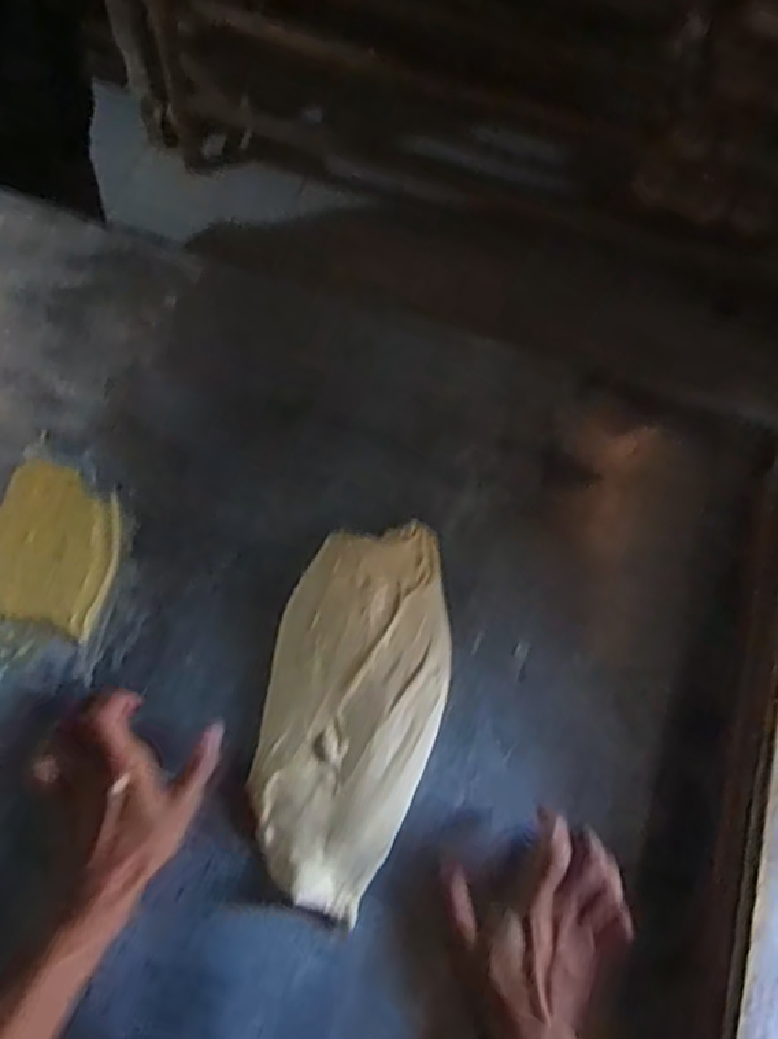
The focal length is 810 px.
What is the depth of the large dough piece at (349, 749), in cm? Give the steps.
Endpoints: (418, 521), (335, 923)
Physical size ≈ 31.1 cm
Size in pixels = √((418 - 335)² + (923 - 521)²) = 410 px
Depth = focal length × physical size / size in pixels = 810 × 31.1 / 410 = 61.4 cm
